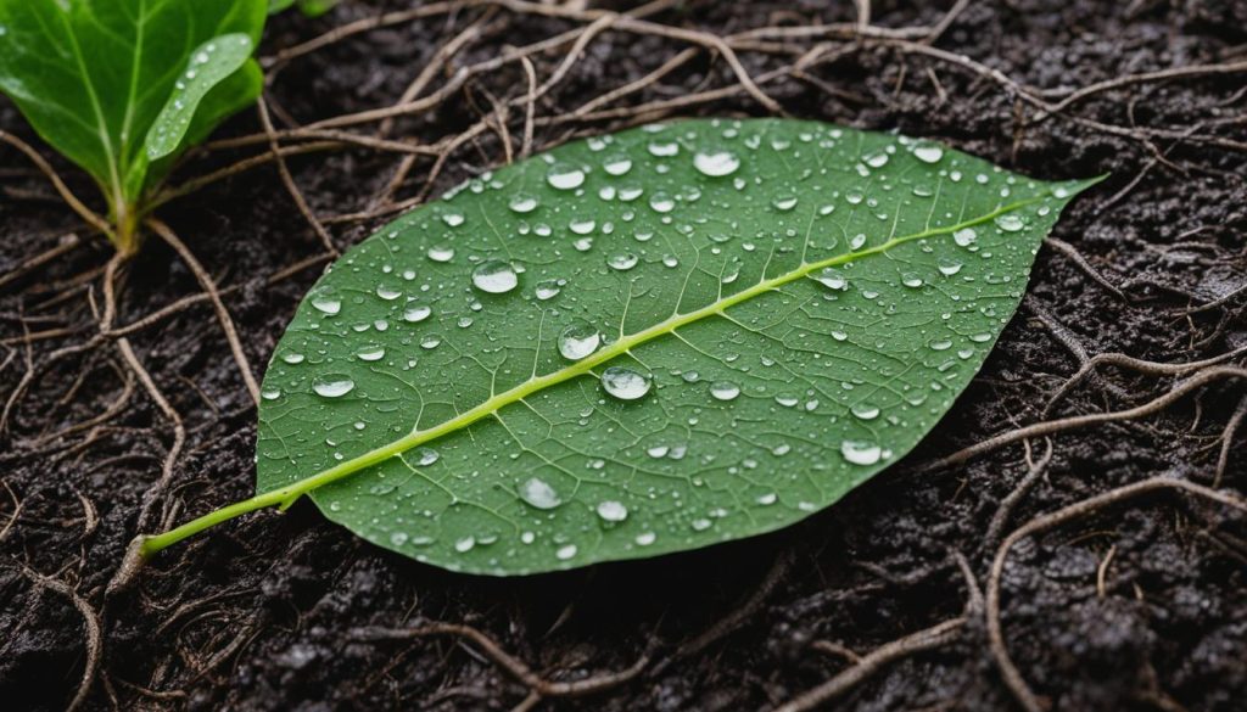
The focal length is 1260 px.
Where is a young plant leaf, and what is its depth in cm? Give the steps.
Position in the image: (647, 345)
Edge pixels: (154, 547), (1081, 188)
Apparent size = sqrt((1081 - 154)^2 + (547 - 188)^2) = 994 px
Physical size: about 10.5 cm
Depth = focal length * physical size / apparent size = 1260 * 10.5 / 994 = 13.3 cm
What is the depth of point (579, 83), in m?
0.176
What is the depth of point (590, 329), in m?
0.134
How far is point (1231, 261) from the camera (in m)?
0.138
